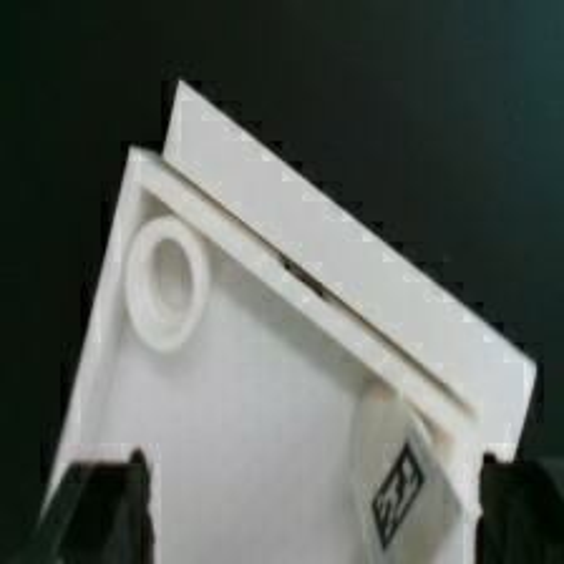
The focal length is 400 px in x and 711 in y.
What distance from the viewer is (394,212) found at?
19.9 centimetres

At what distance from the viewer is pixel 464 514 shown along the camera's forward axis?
4.53 inches

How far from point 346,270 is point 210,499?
0.320ft

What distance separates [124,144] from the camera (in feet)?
0.640

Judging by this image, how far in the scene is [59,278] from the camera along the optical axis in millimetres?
198

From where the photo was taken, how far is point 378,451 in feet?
0.542

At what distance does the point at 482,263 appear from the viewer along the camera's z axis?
7.92 inches

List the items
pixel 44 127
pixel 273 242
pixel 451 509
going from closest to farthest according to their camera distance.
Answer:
pixel 451 509 → pixel 273 242 → pixel 44 127

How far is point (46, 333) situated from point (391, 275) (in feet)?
0.554

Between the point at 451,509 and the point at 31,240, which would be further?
the point at 31,240

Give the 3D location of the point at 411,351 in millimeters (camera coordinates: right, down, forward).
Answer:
(55, 18, 175)

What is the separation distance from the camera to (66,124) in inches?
7.64

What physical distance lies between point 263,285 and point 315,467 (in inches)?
2.32

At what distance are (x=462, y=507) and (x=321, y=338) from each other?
3.58 inches

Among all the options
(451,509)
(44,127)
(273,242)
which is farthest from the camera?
(44,127)

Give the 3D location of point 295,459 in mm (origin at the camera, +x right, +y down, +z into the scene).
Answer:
(5, 52, 203)

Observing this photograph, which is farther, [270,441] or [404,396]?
[270,441]

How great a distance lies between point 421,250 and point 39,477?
20.6 cm

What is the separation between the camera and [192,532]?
0.673ft

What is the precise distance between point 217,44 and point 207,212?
5.3 centimetres

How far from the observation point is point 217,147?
0.168 m

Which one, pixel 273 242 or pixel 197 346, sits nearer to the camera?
pixel 273 242

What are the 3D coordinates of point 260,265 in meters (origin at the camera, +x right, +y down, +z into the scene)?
(-0.011, -0.003, 0.172)
